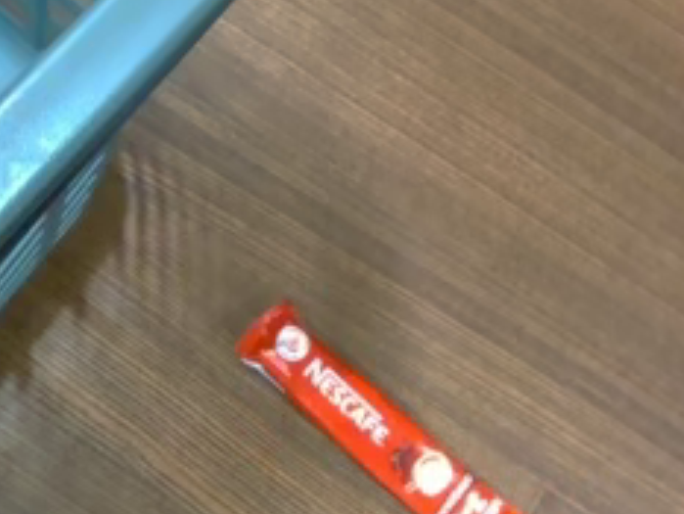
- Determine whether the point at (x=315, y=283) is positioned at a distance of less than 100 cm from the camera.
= yep
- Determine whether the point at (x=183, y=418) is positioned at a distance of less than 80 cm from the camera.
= yep
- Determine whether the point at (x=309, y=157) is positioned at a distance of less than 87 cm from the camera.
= yep
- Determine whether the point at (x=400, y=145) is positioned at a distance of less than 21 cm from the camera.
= nope
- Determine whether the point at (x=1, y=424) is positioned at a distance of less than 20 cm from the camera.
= nope
